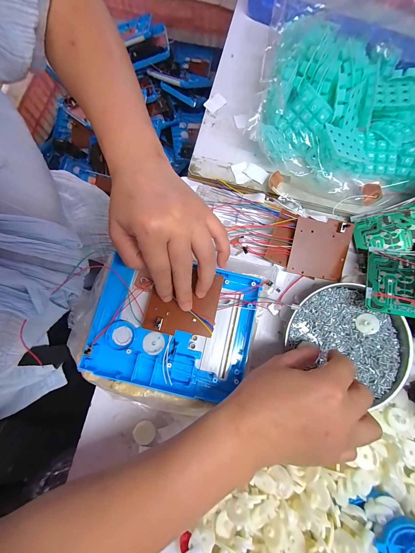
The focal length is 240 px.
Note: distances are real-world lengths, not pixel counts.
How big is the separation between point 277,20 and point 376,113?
0.182m

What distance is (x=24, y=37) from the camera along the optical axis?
0.643ft

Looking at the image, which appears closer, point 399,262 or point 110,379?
point 110,379

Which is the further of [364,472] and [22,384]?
[22,384]

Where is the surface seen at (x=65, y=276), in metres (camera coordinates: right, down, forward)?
(-0.138, 0.000, 0.233)

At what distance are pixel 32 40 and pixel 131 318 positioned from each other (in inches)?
10.23

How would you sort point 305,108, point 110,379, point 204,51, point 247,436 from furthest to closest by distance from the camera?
point 204,51, point 305,108, point 110,379, point 247,436

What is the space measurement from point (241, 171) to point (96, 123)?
17.3 cm

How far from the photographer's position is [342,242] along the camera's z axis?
296mm

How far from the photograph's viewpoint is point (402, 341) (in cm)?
27.2

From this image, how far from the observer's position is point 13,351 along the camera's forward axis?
22.7 cm

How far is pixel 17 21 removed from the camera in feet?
0.622

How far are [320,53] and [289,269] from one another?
24.5 cm

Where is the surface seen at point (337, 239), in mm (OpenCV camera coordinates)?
(161, -46, 296)

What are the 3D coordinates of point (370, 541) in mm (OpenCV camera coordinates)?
(148, 240, 217)

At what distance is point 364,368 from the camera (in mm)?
272

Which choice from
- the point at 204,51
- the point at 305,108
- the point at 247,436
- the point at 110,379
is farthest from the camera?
the point at 204,51

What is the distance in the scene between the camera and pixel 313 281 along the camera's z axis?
30.3 cm

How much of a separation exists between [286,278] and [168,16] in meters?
1.028

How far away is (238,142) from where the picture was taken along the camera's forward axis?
0.325 m

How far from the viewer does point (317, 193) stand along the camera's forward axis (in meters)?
0.308

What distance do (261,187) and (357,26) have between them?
0.875 ft

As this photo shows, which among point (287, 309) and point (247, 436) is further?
point (287, 309)
